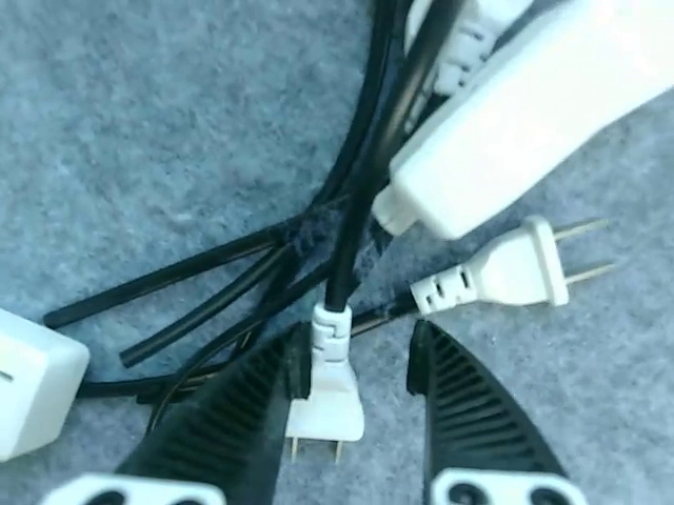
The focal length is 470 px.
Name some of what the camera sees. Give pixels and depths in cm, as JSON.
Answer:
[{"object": "white outlet block", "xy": [527, 117], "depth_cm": 9.8}]

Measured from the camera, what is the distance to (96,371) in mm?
139

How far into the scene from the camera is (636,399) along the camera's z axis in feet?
0.445

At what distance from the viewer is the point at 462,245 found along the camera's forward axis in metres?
0.132

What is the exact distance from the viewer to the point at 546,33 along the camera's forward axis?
104 mm

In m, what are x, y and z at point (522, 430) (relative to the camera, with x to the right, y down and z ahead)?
(0.032, 0.033, 0.088)

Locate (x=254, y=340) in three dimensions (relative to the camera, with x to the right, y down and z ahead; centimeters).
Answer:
(-2.7, 2.5, 13.7)

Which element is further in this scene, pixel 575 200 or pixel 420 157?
pixel 575 200

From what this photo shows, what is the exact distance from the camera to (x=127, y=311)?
13.7cm

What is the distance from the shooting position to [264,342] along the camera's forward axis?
0.369ft

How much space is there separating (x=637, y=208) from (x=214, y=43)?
0.404 ft

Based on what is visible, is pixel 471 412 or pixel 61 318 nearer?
pixel 471 412

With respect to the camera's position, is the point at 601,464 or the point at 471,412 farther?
the point at 601,464

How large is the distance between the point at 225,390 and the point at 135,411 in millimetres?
59

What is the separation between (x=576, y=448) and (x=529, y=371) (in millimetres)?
27

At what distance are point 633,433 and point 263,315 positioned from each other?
0.111 meters

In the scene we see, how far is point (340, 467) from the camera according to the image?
0.140 m

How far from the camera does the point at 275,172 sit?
13.1cm
